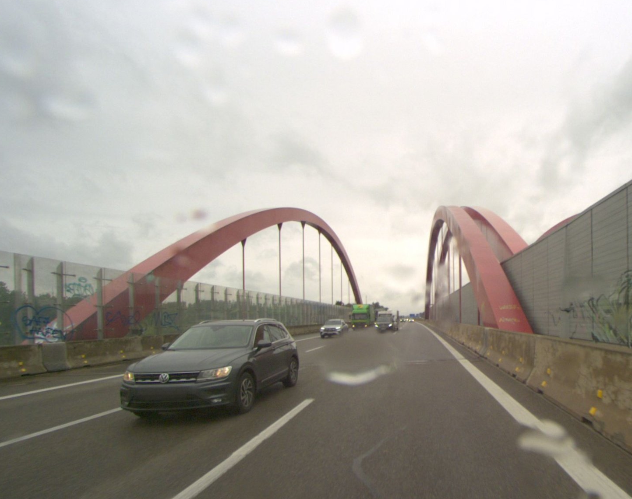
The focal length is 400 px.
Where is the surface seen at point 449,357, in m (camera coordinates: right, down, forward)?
(5.19, 4.15, 14.50)

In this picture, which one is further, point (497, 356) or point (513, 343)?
point (497, 356)

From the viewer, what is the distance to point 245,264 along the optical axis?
38.5 metres

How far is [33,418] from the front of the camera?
863 cm

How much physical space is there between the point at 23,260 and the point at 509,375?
1708cm

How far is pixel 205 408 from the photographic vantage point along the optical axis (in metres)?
6.39

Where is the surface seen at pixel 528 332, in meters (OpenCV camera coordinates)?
(8.59, 3.26, 14.45)

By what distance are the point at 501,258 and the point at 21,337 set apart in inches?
963

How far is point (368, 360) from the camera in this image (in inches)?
591

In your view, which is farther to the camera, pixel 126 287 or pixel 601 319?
pixel 126 287

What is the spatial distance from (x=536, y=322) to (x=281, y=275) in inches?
1379

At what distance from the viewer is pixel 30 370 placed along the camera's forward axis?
1536cm

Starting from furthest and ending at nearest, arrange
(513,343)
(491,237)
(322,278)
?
(322,278) > (491,237) > (513,343)

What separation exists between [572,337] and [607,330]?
2.69 metres

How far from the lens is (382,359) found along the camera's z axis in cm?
1536

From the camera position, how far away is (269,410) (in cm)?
753

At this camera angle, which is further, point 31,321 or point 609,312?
point 31,321

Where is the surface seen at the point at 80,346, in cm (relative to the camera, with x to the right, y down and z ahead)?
(-859, 387, 1748)

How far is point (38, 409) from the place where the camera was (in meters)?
9.75

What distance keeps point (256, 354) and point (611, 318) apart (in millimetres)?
8816

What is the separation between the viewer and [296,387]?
961 cm

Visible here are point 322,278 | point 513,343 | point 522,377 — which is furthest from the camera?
point 322,278

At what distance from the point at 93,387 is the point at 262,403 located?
6.77 meters
